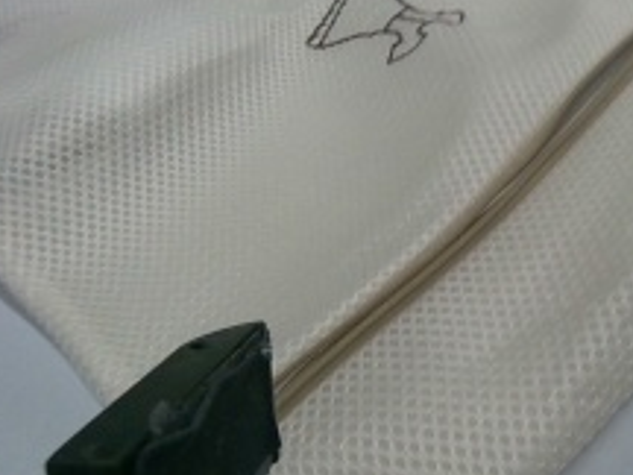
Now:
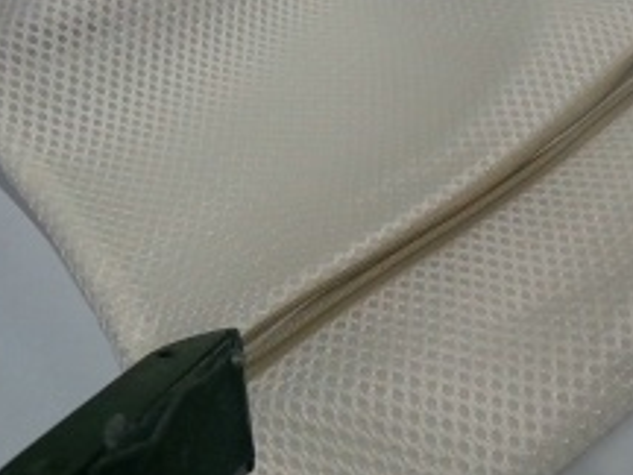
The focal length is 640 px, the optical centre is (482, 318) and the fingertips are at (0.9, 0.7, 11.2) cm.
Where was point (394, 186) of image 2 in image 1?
[362, 254]
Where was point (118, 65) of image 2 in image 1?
[105, 182]
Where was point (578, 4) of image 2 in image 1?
[510, 65]
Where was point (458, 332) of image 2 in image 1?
[433, 379]
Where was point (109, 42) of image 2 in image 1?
[95, 162]
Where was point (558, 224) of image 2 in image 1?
[515, 267]
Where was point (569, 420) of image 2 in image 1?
[543, 446]
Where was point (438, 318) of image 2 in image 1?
[413, 369]
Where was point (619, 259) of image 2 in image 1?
[573, 290]
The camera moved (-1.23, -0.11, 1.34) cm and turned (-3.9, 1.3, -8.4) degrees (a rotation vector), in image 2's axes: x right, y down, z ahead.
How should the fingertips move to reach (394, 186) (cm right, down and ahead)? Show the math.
Same point in image 1: (362, 254)
Lens distortion: small
Corrected for the turn = (362, 254) rotated by (3.9, -1.3, 8.4) degrees = (360, 191)
Parallax in x = 360 - 394 = -34 px
Pixels from centre = 360 - 482 = -122 px
Depth = (focal length * move right - pixels from centre * move ahead) / parallax = (640 * (-1.23) - (-122) * 1.34) / (-34) = (-787.2 - (-163.48)) / (-34) = -623.72 / (-34) = 18.3 cm
Right of the camera = (x - centre x) * depth / focal length = (394 - 482) * 18.3 / 640 = -2.5 cm
Down from the camera = (y - centre y) * depth / focal length = (186 - 318) * 18.3 / 640 = -3.8 cm
Offset = (right, down, depth) - fingertips = (-2.5, -3.8, 18.3) - (0.9, 0.7, 11.2) = (-3.4, -4.5, 7.1) cm
Would closing now pinch that exact spot? no
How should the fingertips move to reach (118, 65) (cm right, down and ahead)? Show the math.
Same point in image 1: (105, 182)
Lens distortion: small
Corrected for the turn = (105, 182) rotated by (3.9, -1.3, 8.4) degrees = (105, 77)
Parallax in x = 105 - 118 = -13 px
Pixels from centre = 105 - 482 = -377 px
Depth = (focal length * move right - pixels from centre * move ahead) / parallax = (640 * (-1.23) - (-377) * 1.34) / (-13) = (-787.2 - (-505.18)) / (-13) = -282.02 / (-13) = 21.7 cm
Right of the camera ~ -12.5 cm
Down from the camera ~ -8.7 cm
Offset = (right, down, depth) - fingertips = (-12.5, -8.7, 21.7) - (0.9, 0.7, 11.2) = (-13.4, -9.4, 10.5) cm
Would closing now pinch that exact spot? no
